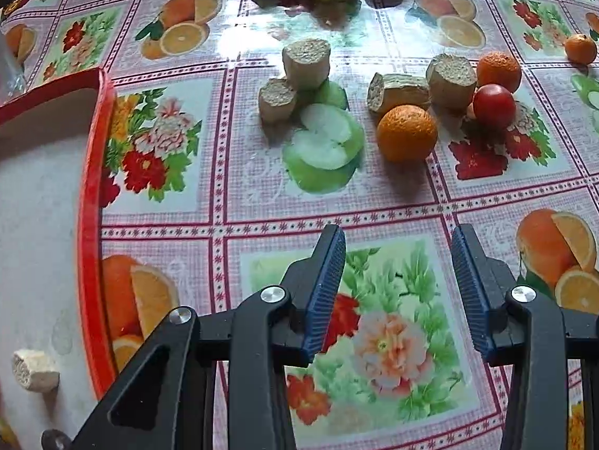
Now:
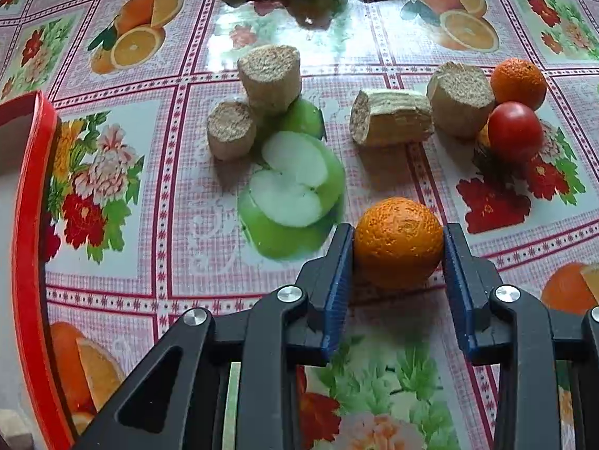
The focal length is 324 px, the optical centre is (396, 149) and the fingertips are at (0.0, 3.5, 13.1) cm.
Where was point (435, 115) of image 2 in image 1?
[431, 92]
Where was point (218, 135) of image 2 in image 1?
[269, 101]
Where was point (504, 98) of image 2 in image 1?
[485, 81]
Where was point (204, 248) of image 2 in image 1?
[256, 185]
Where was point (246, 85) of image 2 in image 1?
[287, 68]
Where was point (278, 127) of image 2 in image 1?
[311, 100]
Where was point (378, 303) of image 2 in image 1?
[389, 224]
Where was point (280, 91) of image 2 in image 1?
[315, 72]
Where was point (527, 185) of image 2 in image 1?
[505, 148]
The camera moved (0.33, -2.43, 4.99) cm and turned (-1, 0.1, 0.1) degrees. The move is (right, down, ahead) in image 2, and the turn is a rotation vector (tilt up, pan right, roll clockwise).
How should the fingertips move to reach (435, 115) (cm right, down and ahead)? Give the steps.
In image 1: (431, 92)
Lens distortion: small
Corrected for the turn = (431, 92) rotated by (1, -0.1, -0.1) degrees = (430, 86)
Shift in y = 86 - 115 = -29 px
Pixels from centre = 86 - 149 = -63 px
Depth = (focal length · move down - pixels from centre · move ahead) / shift = (324 · (-2.43) - (-63) · 4.99) / (-29) = (-787.32 - (-314.37)) / (-29) = -472.95 / (-29) = 16.3 cm
Right of the camera = (x - centre x) · depth / focal length = (435 - 396) · 16.3 / 324 = 2.0 cm
Down from the camera = (y - centre y) · depth / focal length = (115 - 149) · 16.3 / 324 = -1.7 cm
From the fingertips = (right, down, depth) - fingertips = (2.0, -1.7, 16.3) - (0.0, 3.5, 13.1) = (2.0, -5.2, 3.2) cm
Would closing now pinch that exact spot? no
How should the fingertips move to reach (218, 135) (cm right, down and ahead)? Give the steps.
In image 1: (269, 101)
Lens distortion: too large to triangulate
Estimated depth ≈ 12.4 cm
Right of the camera ≈ -7.7 cm
Down from the camera ≈ -0.6 cm
From the fingertips = (right, down, depth) - fingertips = (-7.7, -0.6, 12.4) - (0.0, 3.5, 13.1) = (-7.7, -4.1, -0.7) cm
Would closing now pinch that exact spot? no
